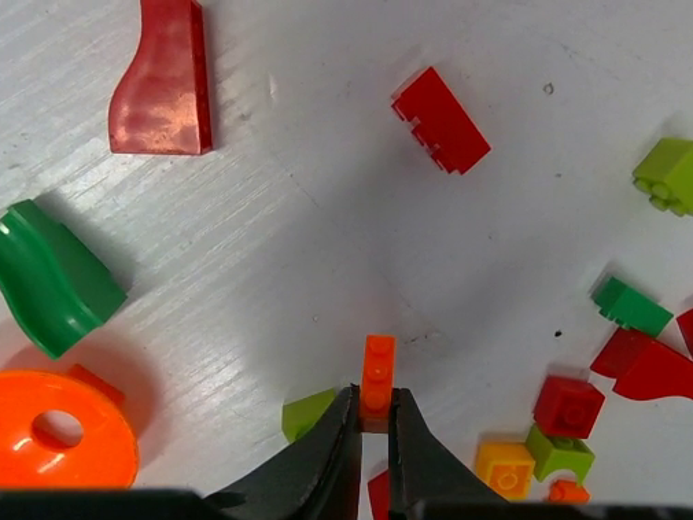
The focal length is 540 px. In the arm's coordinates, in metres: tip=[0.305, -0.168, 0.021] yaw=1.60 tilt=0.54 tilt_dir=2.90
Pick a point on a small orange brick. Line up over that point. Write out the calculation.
Small orange brick: pixel (378, 368)
Going straight down, the gripper lands at: (370, 373)
Offset right in the picture ≈ -0.001 m
Offset up in the picture ≈ 0.013 m
Picture right, in the arm's axes = (cos(yaw), sin(yaw)) = (cos(1.60), sin(1.60)) = (-0.029, 1.000)
Picture up, in the arm's axes = (-sin(yaw), cos(yaw)) = (-1.000, -0.029)
Move = offset right × picture right + offset up × picture up = -0.001 × (-0.029, 1.000) + 0.013 × (-1.000, -0.029) = (-0.013, -0.001) m
Goal = tip + move = (0.305, -0.168) + (-0.013, -0.001) = (0.292, -0.169) m
Length of the move = √((-0.013)² + (-0.001)²) = 0.013 m
Lined up before moving (within 0.02 m)? 0.013 < 0.02, so yes
